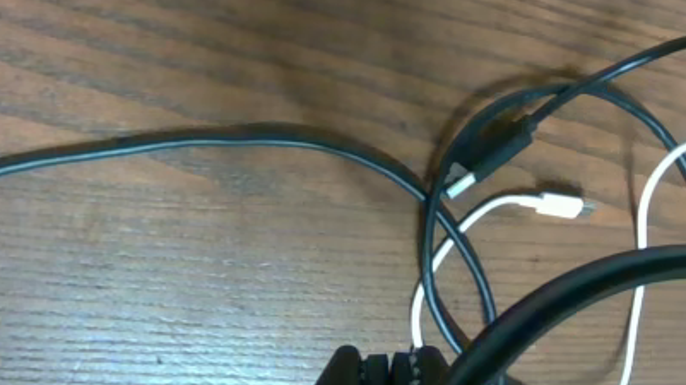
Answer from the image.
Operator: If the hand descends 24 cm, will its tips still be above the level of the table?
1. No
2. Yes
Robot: 1
